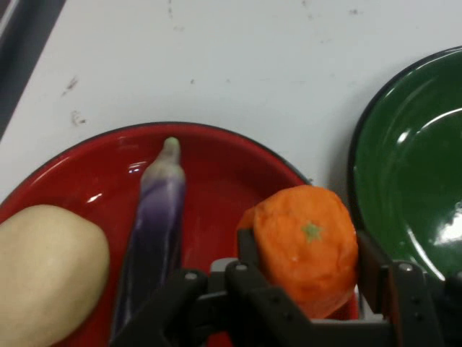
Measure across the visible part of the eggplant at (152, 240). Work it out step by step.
Physical size ≈ 3.2 cm
Edge pixels: (131, 236), (181, 246)
Size in the image = √((181 - 131)² + (246 - 236)²) = 51 px
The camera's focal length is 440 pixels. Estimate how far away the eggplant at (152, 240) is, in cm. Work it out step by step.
Depth = focal length · physical size / size in the image = 440 · 3.2 / 51 = 27.6 cm
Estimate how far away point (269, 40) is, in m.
0.364
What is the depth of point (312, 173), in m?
0.310
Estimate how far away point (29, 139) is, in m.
0.351
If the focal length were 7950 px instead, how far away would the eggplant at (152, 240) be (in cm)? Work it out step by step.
Depth = focal length · physical size / size in the image = 7950 · 3.2 / 51 = 498.8 cm
